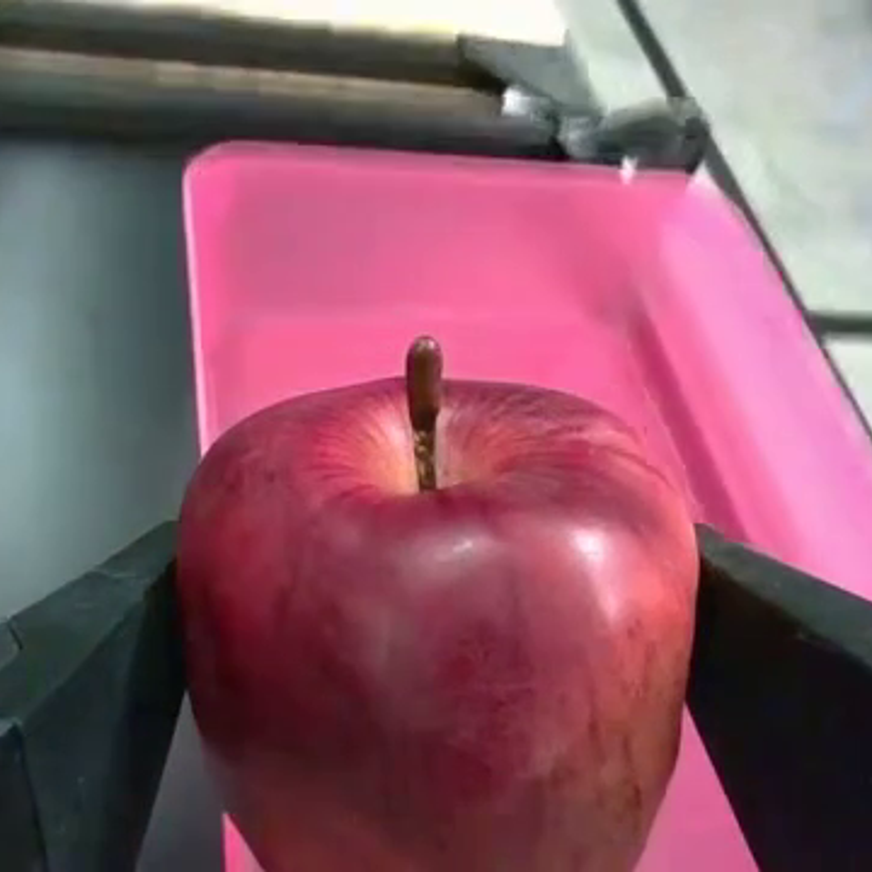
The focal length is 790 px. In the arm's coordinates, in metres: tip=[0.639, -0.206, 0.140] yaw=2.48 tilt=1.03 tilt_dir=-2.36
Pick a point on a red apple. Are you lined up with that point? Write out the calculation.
Red apple: at (439, 606)
Spot straight below the gripper: (447, 565)
Offset right in the image ≈ -0.010 m
Offset up in the image ≈ -0.019 m
Image right, in the arm's axes = (cos(yaw), sin(yaw)) = (cos(2.48), sin(2.48)) = (-0.789, 0.614)
Image up, in the arm's axes = (-sin(yaw), cos(yaw)) = (-0.614, -0.789)
Move = offset right * image right + offset up * image up = -0.010 * (-0.789, 0.614) + (-0.019) * (-0.614, -0.789) = (0.020, 0.009) m
Target = tip + move = (0.639, -0.206) + (0.020, 0.009) = (0.659, -0.197) m
Length of the move = sqrt(0.020^2 + 0.009^2) = 0.022 m
Lined up (within 0.02 m)? 0.022 >= 0.02, so no
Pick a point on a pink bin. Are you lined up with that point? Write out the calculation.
Pink bin: at (568, 270)
Spot straight below the gripper: (447, 565)
Offset right in the image ≈ 0.083 m
Offset up in the image ≈ 0.180 m
Image right, in the arm's axes = (cos(yaw), sin(yaw)) = (cos(2.48), sin(2.48)) = (-0.789, 0.614)
Image up, in the arm's axes = (-sin(yaw), cos(yaw)) = (-0.614, -0.789)
Move = offset right * image right + offset up * image up = 0.083 * (-0.789, 0.614) + 0.180 * (-0.614, -0.789) = (-0.176, -0.091) m
Target = tip + move = (0.639, -0.206) + (-0.176, -0.091) = (0.463, -0.297) m
Length of the move = sqrt((-0.176)^2 + (-0.091)^2) = 0.198 m
Lined up (within 0.02 m)? 0.198 >= 0.02, so no
